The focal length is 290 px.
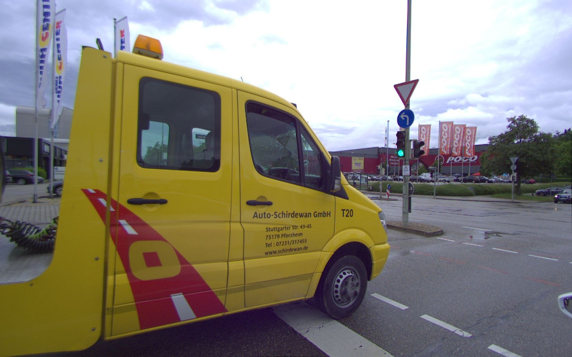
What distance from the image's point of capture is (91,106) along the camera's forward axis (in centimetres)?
192

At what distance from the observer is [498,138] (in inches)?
1485

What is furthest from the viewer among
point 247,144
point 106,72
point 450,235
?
point 450,235

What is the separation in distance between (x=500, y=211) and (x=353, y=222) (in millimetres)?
17047

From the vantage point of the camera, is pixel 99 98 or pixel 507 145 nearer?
pixel 99 98

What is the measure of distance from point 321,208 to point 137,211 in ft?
5.47

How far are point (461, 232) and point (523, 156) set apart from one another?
107 feet

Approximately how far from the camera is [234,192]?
2.40 meters

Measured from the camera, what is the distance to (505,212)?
15.7 metres

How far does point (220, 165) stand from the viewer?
93.3 inches

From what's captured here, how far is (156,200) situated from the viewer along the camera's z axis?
207 cm

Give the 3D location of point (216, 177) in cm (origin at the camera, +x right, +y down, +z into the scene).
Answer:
(-57, -3, 234)

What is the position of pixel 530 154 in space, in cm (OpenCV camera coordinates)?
(2734, -279, 3306)

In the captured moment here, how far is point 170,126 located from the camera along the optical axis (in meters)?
2.15

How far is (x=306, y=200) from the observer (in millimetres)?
2827

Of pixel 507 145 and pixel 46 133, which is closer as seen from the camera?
pixel 46 133

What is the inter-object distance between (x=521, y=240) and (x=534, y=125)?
37192 mm

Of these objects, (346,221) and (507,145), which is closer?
(346,221)

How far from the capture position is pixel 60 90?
6.01ft

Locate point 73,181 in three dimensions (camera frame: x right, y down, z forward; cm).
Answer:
(-135, 0, 185)

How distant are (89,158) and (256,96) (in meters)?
1.35

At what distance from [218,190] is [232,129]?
1.72 ft

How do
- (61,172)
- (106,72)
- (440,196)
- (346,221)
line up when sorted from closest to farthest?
(61,172) < (106,72) < (346,221) < (440,196)
